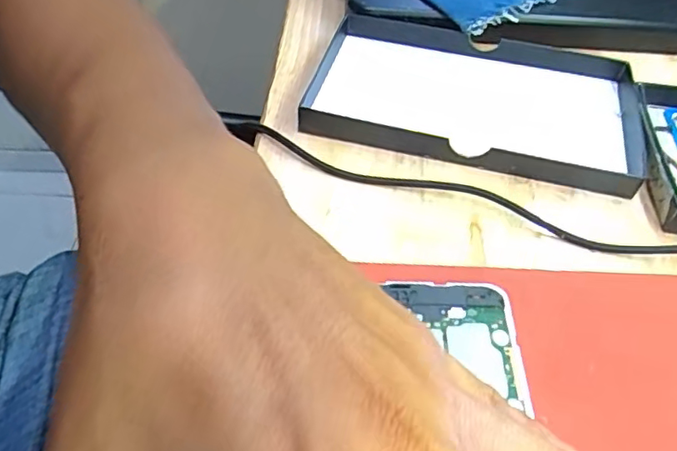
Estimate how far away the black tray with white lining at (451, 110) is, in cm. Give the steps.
Opposite edges: (311, 79), (645, 144)
Actual span ~ 19.2 cm
Apparent span = sqrt((645 - 311)**2 + (144 - 79)**2) = 340 px
Focal length ~ 570 px
Distance = focal length * actual span / apparent span = 570 * 19.2 / 340 = 32.2 cm
